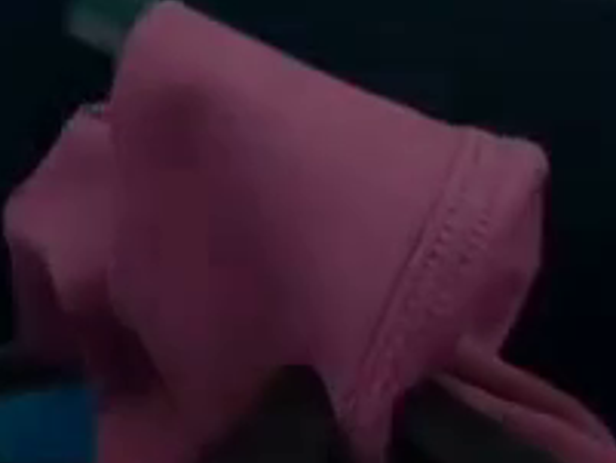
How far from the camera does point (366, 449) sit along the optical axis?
98 mm

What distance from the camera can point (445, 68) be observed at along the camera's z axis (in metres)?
0.243

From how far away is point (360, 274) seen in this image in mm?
103

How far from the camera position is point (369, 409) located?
0.099m

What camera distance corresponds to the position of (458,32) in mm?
237

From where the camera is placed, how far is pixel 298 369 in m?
0.104

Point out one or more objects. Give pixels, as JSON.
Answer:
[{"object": "pink garment", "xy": [258, 262]}]

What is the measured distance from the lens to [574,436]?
4.44 inches
